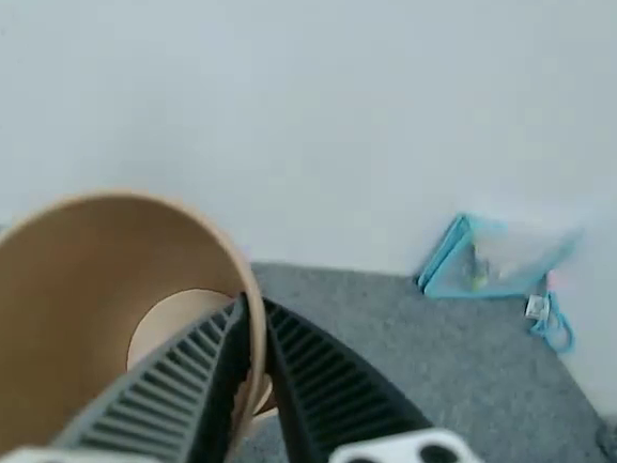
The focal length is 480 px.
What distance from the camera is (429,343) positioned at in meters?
0.501

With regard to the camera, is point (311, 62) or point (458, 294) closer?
point (311, 62)

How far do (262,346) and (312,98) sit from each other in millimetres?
312

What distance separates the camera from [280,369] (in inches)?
4.05

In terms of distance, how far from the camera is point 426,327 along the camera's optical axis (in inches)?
20.26

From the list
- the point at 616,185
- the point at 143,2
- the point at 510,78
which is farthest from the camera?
the point at 616,185

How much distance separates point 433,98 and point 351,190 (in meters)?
0.114

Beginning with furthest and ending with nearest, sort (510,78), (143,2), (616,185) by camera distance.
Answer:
(616,185)
(510,78)
(143,2)

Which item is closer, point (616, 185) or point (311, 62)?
point (311, 62)

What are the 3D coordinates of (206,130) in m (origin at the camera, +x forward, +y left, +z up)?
(0.398, 0.084, 0.083)

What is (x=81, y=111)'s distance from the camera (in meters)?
0.364

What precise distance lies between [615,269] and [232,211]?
1.455 ft

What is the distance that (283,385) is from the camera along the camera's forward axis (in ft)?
0.327

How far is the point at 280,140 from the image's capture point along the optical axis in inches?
16.47

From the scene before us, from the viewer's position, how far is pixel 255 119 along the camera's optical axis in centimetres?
39.9

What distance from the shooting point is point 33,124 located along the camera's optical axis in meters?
0.363

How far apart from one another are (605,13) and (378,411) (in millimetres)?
447

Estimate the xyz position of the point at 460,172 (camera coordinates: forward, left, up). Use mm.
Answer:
(488, -153, 59)

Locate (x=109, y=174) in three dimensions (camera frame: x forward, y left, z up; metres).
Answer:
(0.406, 0.168, 0.048)

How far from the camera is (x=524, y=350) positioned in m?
0.548

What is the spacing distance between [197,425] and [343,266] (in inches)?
17.92
